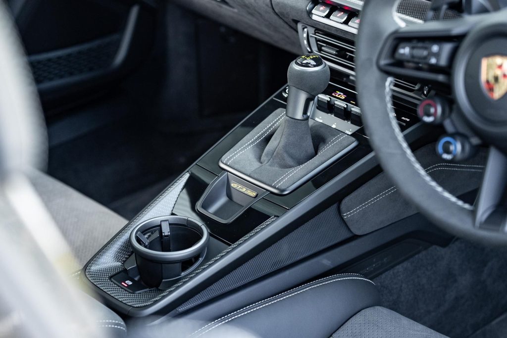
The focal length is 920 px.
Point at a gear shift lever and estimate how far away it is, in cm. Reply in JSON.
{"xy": [290, 136], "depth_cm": 112.2}
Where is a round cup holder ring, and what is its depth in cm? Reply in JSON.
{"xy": [168, 248], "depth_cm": 105.9}
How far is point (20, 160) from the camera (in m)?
0.623
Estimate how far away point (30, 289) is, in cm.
65.2
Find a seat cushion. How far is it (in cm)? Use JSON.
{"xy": [77, 216], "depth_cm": 125.2}
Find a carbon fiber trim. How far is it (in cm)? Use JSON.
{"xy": [123, 252], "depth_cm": 108.9}
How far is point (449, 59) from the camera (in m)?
0.878
